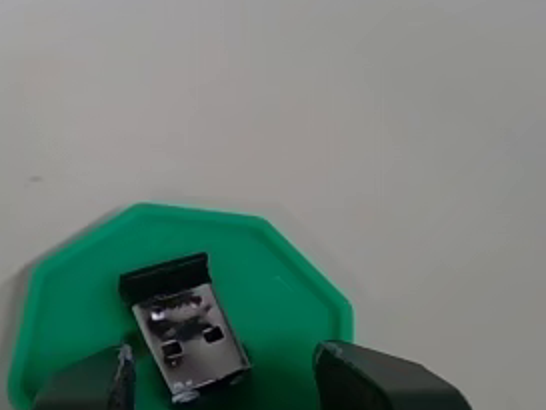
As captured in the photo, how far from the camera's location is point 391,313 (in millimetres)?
118

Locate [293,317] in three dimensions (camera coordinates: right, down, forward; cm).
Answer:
(0.3, 1.6, 11.3)

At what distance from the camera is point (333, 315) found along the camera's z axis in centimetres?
11.4

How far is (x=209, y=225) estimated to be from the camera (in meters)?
0.120

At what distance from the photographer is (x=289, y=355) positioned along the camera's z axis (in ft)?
0.356

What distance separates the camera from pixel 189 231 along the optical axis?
0.119m

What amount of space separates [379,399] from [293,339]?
0.112ft

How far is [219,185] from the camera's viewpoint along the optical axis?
129mm

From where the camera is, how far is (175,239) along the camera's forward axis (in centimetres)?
11.7

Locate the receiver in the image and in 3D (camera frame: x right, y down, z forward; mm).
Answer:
[187,337], at (-12, 18, 104)

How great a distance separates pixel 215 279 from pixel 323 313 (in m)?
0.016

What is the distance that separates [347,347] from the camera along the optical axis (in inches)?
3.67

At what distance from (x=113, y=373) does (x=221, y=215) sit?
0.154ft

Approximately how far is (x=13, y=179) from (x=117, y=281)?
27 mm

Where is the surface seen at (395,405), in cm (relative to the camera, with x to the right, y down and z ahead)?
(1.1, 1.9, 7.5)
